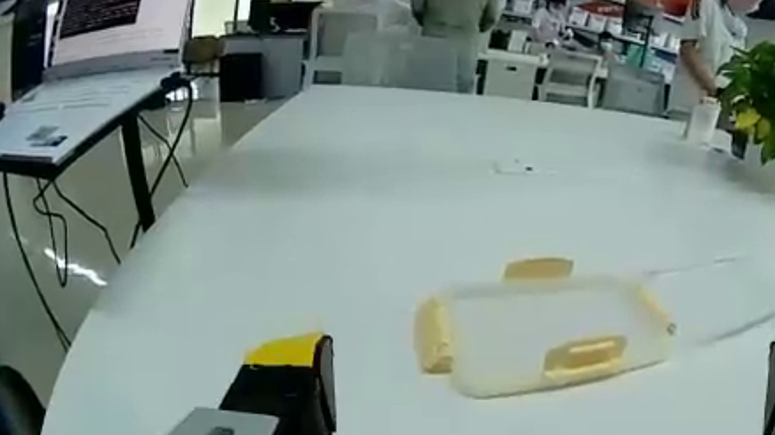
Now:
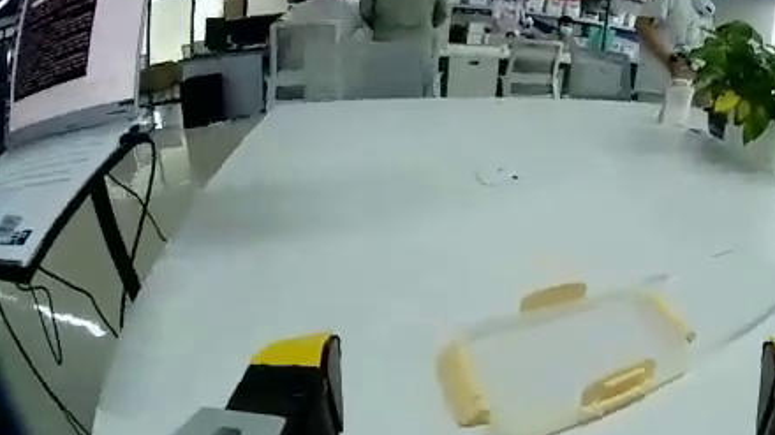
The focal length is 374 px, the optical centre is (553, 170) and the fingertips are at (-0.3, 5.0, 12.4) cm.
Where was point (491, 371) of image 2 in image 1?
[465, 328]
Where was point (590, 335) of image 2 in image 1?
[571, 311]
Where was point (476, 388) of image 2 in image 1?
[445, 338]
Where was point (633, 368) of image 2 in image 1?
[601, 341]
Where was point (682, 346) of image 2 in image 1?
[663, 335]
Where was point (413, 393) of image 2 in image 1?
[386, 337]
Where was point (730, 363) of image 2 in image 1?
[710, 360]
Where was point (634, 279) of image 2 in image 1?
[628, 269]
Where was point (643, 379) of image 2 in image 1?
[612, 355]
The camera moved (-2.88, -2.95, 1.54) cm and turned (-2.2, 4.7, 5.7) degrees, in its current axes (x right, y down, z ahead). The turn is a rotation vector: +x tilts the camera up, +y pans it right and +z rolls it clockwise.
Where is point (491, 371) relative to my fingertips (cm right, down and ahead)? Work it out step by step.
Same point in image 1: (465, 328)
Lens distortion: too large to triangulate
Estimated depth ≈ 24.1 cm
Right of the camera ≈ -4.4 cm
Down from the camera ≈ 14.6 cm
Offset = (right, down, depth) − fingertips = (-4.4, 14.6, 24.1) − (-0.3, 5.0, 12.4) = (-4.1, 9.6, 11.7) cm
If I closed now, would that point be between the fingertips? no
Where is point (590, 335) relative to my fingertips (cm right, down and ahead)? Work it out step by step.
Same point in image 1: (571, 311)
Lens distortion: too large to triangulate
Estimated depth ≈ 28.7 cm
Right of the camera ≈ 3.1 cm
Down from the camera ≈ 13.7 cm
Offset = (right, down, depth) − fingertips = (3.1, 13.7, 28.7) − (-0.3, 5.0, 12.4) = (3.4, 8.7, 16.3) cm
If I closed now, would that point be between the fingertips? no
